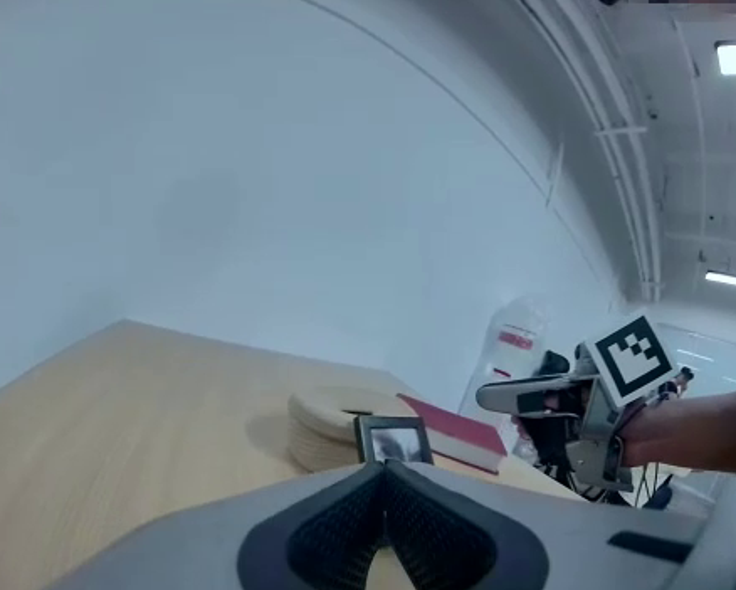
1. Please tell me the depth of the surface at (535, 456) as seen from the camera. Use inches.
54.6 inches
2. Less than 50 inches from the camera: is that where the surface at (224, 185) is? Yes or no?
Yes
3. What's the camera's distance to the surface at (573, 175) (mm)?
1853 millimetres
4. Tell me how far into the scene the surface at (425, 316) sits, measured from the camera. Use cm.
119.0 centimetres
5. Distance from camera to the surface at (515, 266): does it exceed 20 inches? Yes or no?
Yes
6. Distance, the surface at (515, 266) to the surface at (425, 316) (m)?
0.779 metres
